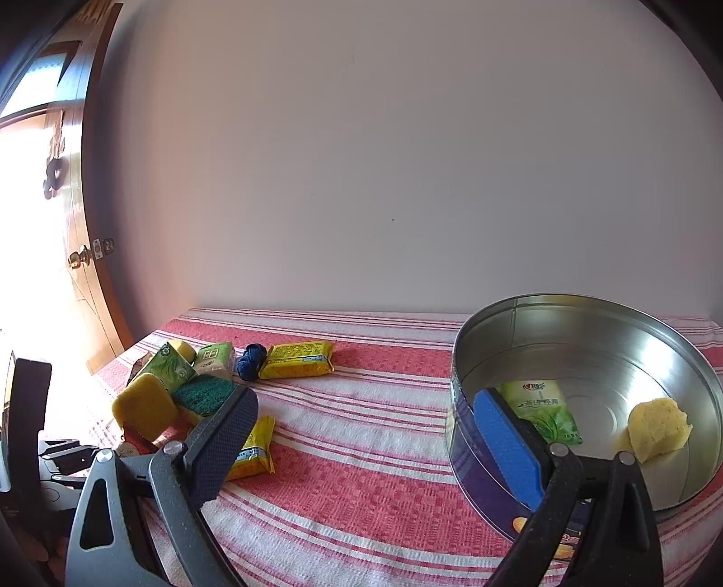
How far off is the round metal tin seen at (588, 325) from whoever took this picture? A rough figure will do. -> approx. 242 mm
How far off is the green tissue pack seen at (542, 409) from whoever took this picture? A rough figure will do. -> approx. 160 mm
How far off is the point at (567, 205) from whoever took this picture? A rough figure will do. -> approx. 283 mm
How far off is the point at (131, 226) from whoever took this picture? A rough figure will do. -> approx. 552 mm
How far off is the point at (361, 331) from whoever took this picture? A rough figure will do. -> approx. 374 mm
